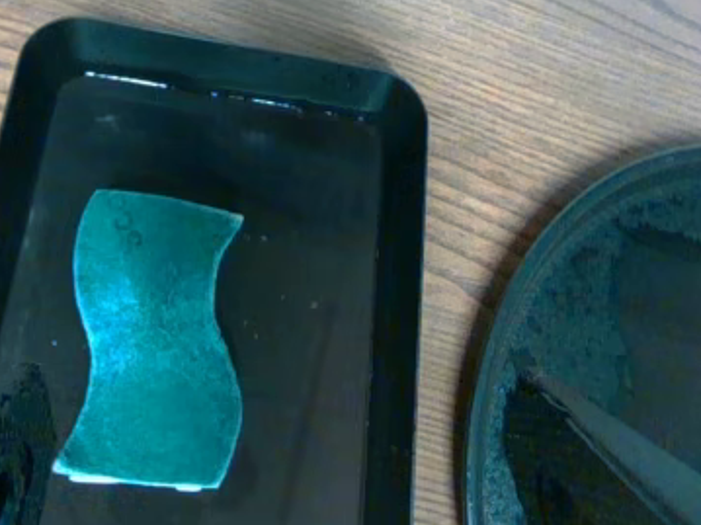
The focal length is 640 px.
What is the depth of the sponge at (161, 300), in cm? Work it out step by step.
Actual size ≈ 11.4 cm
Endpoints: (143, 485), (171, 200)
Apparent size = sqrt((171 - 143)^2 + (485 - 200)^2) = 286 px
Distance from the camera = focal length * actual size / apparent size = 640 * 11.4 / 286 = 25.5 cm
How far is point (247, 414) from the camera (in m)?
0.282
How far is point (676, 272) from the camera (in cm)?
33.9
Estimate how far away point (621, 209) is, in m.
0.343
